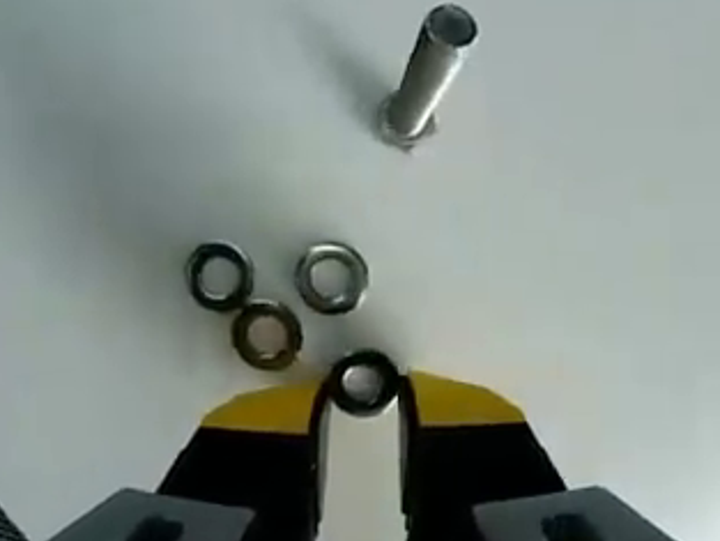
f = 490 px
Q1. Tell me the distance between the camera and the point at (431, 3).
A1. 13.0 cm

Q2. how far between the point at (146, 224) and the point at (371, 19)
A2. 8.9 cm

Q3. I'd like the distance from the camera to the point at (249, 8).
A3. 12.7 cm

Q4. Say how far the point at (249, 8) is from the point at (700, 171).
A4. 16.0 cm

Q5. For this image, determine the depth of the point at (638, 245).
A5. 13.6 cm

Q6. Estimate the distance between the camera and the point at (187, 397).
A6. 12.8 cm

Q7. Next, the distance between the point at (638, 245) and the point at (431, 3).
A7. 10.0 cm

Q8. Is the point at (146, 224) less than 20 cm from the camera?
A8. yes

